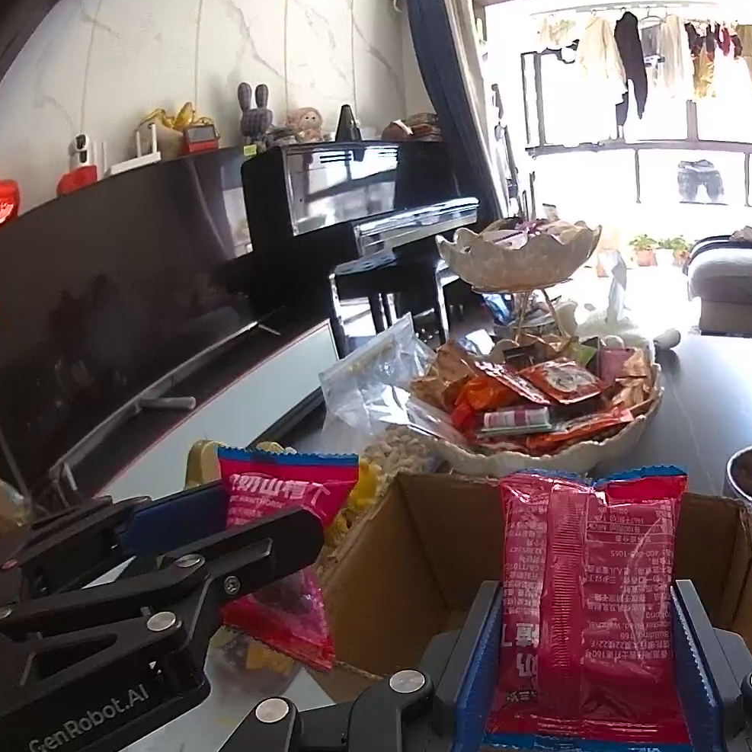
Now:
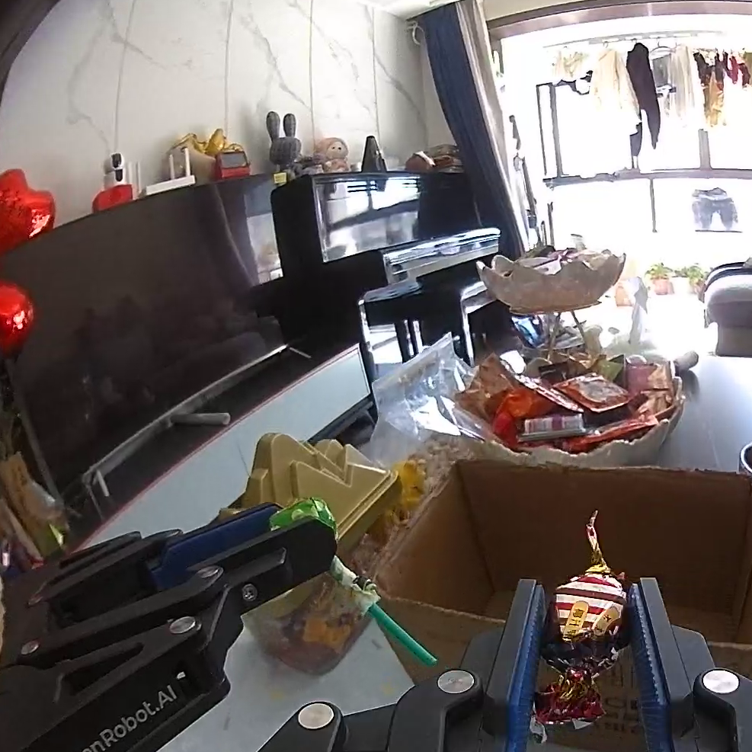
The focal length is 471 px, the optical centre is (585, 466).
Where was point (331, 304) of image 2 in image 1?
[303, 278]
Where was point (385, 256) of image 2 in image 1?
[358, 228]
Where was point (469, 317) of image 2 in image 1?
[445, 289]
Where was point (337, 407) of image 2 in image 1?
[303, 387]
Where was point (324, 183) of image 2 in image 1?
[301, 153]
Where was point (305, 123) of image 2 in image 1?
[278, 93]
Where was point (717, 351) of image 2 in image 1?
[700, 327]
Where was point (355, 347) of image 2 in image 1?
[325, 323]
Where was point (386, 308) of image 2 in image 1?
[359, 281]
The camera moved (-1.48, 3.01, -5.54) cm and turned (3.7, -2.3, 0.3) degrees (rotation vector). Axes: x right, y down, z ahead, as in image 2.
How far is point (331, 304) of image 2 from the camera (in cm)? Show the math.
Match in image 1: (303, 278)
Lens distortion: too large to triangulate
Estimated depth ≈ 154.5 cm
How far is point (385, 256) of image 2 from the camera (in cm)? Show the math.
Match in image 1: (358, 228)
Lens distortion: too large to triangulate
Estimated depth ≈ 144.5 cm
